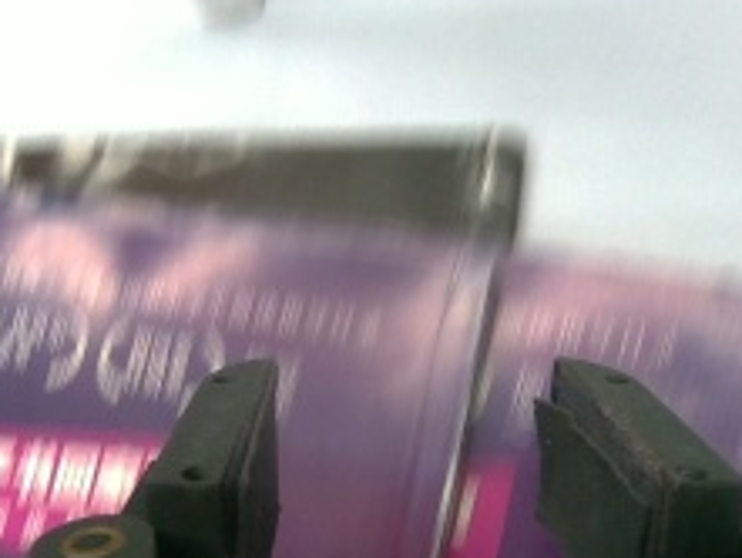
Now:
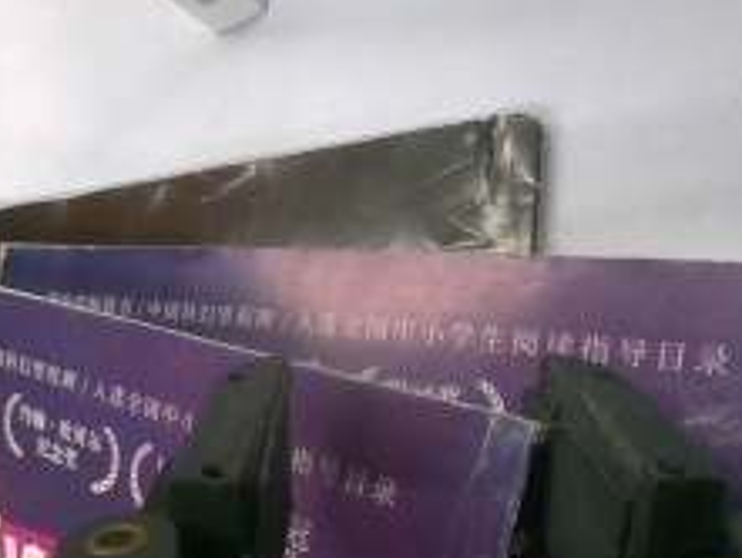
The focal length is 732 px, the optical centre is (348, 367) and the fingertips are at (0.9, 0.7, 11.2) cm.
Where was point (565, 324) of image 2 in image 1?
[545, 310]
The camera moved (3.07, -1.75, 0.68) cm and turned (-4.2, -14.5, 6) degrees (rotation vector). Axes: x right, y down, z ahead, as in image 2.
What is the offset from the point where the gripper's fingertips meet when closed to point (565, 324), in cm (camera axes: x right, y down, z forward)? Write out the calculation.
In image 1: (545, 310)
Lens distortion: small
With the camera's turn undone = (545, 310) rotated by (4.2, 14.5, -6) degrees = (755, 213)
Disparity in x = 755 - 565 = 190 px
Pixels from centre = 755 - 348 = 407 px
Depth = (focal length × move right - pixels from centre × move ahead) / disparity = (732 × 3.07 - 407 × 0.68) / 190 = (2247.24 - 276.76) / 190 = 1970.48 / 190 = 10.4 cm
Right of the camera = (x - centre x) × depth / focal length = (565 - 348) × 10.4 / 732 = 3.1 cm
Down from the camera = (y - centre y) × depth / focal length = (324 - 367) × 10.4 / 732 = -0.6 cm
Offset = (right, down, depth) - fingertips = (3.1, -0.6, 10.4) - (0.9, 0.7, 11.2) = (2.2, -1.3, -0.8) cm
Between the fingers? maybe
